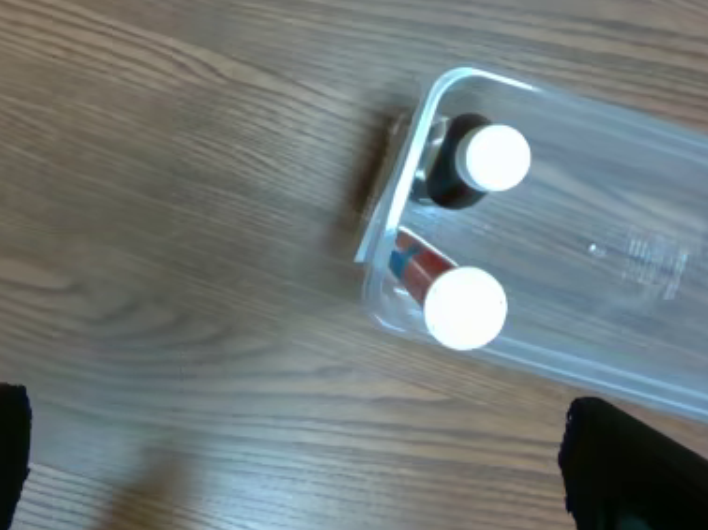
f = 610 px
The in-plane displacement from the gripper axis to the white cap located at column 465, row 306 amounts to 7.0 centimetres right and 7.4 centimetres down.
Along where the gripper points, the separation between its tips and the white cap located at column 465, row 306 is 13.3 centimetres.
